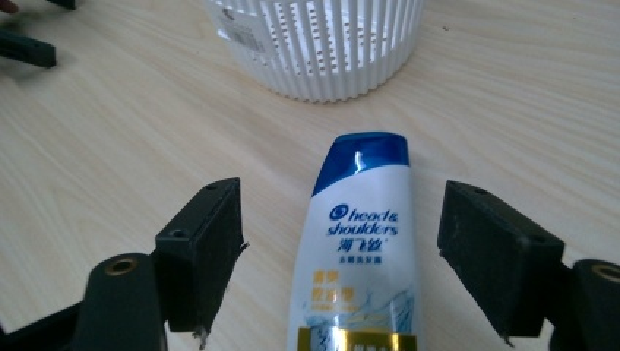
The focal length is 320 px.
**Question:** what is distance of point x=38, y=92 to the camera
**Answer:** 28 centimeters

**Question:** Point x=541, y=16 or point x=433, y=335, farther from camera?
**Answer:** point x=541, y=16

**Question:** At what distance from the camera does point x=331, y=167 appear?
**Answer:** 17 centimeters

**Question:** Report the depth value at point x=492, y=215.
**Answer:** 8 centimeters

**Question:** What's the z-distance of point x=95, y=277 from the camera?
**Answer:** 6 centimeters

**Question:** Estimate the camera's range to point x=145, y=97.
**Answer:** 26 centimeters

